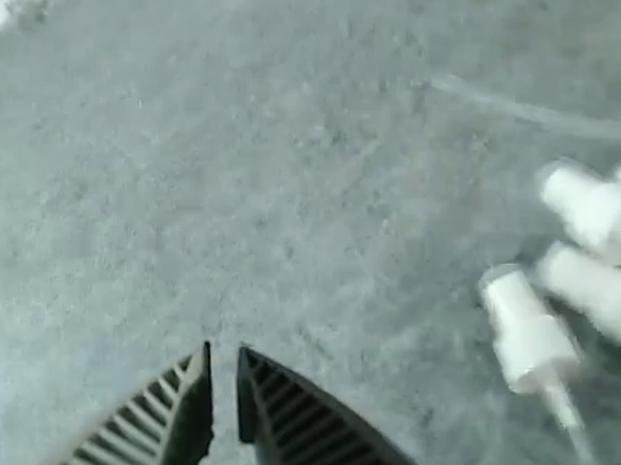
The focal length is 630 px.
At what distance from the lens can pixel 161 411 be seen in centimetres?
10.2

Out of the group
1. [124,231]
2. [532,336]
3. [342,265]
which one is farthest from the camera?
[124,231]

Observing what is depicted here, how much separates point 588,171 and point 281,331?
0.123 meters

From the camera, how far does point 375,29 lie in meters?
0.313

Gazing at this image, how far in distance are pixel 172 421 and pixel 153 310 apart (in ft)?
0.617

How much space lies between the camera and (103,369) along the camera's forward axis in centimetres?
28.4

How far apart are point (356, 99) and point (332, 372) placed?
0.134m

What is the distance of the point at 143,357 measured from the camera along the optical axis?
0.899 feet

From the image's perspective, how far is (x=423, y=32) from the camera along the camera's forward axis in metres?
0.300

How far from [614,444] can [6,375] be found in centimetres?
27.0

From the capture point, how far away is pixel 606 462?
0.633ft

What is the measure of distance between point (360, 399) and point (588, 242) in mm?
92

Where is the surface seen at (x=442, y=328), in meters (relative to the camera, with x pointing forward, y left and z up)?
(0.222, -0.046, -0.034)

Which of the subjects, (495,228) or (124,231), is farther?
(124,231)

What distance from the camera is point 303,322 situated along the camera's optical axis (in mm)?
241

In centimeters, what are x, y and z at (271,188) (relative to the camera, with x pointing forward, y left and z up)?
(29.7, 1.8, 2.1)

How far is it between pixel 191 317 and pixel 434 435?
0.111 m

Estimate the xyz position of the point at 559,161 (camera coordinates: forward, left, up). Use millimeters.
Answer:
(229, -87, 25)

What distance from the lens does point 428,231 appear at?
0.236m

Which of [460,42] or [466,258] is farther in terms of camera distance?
[460,42]

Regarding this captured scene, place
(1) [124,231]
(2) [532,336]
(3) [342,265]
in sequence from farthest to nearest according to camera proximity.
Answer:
(1) [124,231], (3) [342,265], (2) [532,336]

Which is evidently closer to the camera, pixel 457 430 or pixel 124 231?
pixel 457 430

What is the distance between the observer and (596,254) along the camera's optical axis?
0.202m
